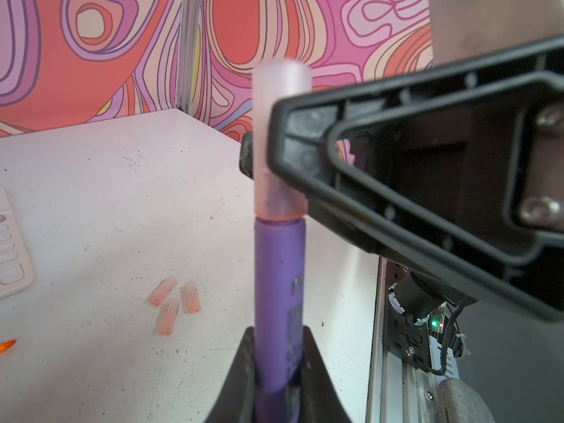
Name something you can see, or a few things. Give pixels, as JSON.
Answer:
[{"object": "purple pen", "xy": [280, 289]}, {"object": "translucent pale-pink pen cap", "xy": [262, 147]}]

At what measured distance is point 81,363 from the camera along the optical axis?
0.228 metres

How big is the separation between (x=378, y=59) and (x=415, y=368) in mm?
574

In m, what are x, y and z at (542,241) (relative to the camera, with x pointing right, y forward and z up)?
(0.061, 0.058, -0.006)

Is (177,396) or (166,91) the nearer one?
(177,396)

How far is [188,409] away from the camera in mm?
231

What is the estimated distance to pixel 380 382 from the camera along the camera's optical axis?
321 millimetres

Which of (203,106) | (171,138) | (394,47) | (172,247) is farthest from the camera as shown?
(203,106)

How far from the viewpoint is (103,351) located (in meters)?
0.240

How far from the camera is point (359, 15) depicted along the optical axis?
0.527 meters

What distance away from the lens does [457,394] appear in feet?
0.991

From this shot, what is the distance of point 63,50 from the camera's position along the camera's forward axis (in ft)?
1.505

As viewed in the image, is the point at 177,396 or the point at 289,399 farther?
the point at 177,396

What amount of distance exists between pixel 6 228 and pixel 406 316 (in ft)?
1.841

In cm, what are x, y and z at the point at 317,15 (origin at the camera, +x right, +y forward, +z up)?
(8.3, 55.6, 43.4)

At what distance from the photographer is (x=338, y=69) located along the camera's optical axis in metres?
0.587

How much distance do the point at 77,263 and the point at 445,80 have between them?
0.392 m

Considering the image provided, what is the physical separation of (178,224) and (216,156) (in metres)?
0.260
